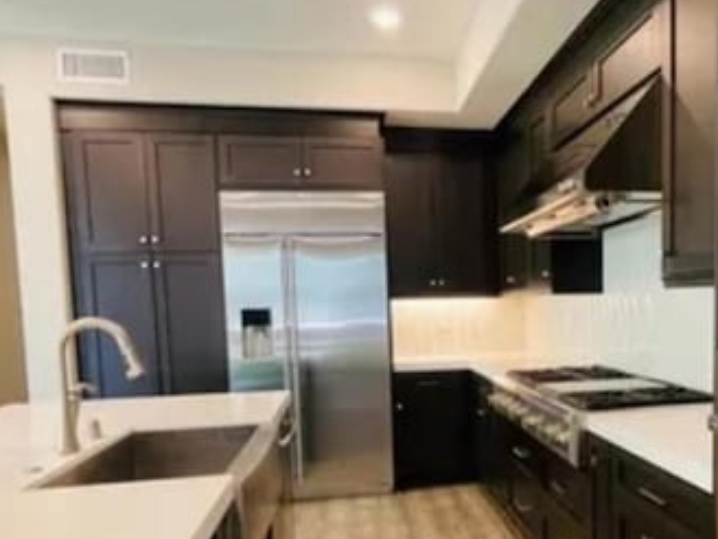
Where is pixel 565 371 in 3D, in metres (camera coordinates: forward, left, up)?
(3.41, -1.10, -0.54)

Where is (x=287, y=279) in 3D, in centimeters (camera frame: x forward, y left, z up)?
(439, 42, -8)

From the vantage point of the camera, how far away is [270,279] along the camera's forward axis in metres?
4.39

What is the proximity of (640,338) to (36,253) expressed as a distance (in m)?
3.47

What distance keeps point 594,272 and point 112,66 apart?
3.03 metres

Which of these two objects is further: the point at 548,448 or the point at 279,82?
the point at 279,82

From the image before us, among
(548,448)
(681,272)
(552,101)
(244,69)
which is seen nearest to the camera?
(681,272)

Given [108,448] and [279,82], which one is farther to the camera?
[279,82]

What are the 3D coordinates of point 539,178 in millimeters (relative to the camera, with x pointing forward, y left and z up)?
(3492, -960, 473)

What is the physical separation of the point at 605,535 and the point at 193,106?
11.6ft

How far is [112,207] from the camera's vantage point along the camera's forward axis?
4.44 m

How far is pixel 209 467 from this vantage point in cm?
237

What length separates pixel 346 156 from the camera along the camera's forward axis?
453 cm

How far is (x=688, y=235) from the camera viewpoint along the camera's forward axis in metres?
1.98

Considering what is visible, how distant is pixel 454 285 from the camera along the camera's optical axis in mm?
4818

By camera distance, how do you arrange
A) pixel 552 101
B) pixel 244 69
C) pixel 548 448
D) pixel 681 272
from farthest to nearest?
pixel 244 69 → pixel 552 101 → pixel 548 448 → pixel 681 272

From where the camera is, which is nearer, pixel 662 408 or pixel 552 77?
pixel 662 408

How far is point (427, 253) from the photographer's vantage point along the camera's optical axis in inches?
190

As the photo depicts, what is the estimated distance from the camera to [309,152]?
4.52 metres

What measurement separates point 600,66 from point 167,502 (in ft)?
7.69

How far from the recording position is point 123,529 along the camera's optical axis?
1.18 metres

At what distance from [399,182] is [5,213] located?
423cm

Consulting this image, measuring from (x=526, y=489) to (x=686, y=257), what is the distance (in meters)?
1.55
